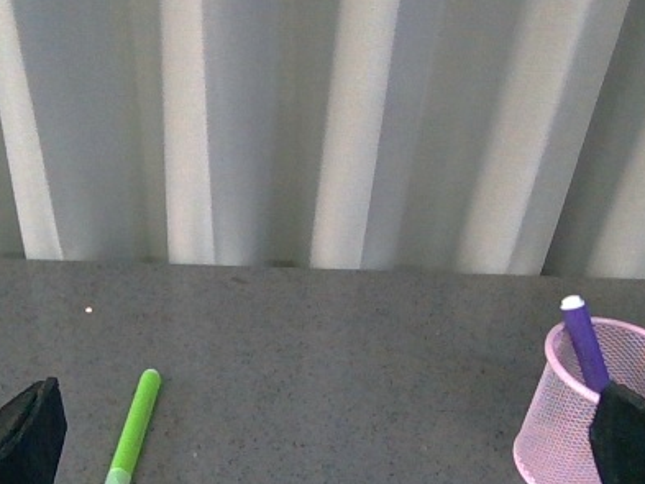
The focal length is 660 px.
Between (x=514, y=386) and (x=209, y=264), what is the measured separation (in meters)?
0.307

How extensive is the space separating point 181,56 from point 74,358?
0.263 m

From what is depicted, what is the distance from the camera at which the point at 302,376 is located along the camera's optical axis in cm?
52.1

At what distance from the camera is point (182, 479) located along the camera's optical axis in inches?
16.40

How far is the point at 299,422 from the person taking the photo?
1.561 ft

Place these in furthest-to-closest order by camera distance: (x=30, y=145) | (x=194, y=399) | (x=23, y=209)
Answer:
1. (x=23, y=209)
2. (x=30, y=145)
3. (x=194, y=399)

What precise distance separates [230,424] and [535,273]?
394mm

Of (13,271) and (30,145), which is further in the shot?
(13,271)

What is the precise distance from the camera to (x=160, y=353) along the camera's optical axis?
1.730 feet

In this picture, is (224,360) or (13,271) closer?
(224,360)

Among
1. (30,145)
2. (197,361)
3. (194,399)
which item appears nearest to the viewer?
(194,399)

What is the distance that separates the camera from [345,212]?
2.088 ft

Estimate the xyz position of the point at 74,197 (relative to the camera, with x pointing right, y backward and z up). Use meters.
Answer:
(-0.238, -0.612, 0.043)

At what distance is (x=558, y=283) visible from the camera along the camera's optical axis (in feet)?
2.267

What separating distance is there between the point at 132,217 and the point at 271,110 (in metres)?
0.192

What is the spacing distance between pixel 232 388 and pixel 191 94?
0.248 meters

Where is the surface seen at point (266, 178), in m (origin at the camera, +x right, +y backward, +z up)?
(-0.055, -0.635, 0.061)

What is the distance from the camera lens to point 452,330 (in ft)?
1.959

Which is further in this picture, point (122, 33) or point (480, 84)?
point (480, 84)

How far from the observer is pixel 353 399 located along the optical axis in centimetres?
50.4

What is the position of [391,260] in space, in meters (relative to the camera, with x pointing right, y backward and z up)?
(0.070, -0.691, -0.019)

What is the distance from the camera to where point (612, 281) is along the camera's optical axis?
0.706m

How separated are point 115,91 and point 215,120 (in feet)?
0.345
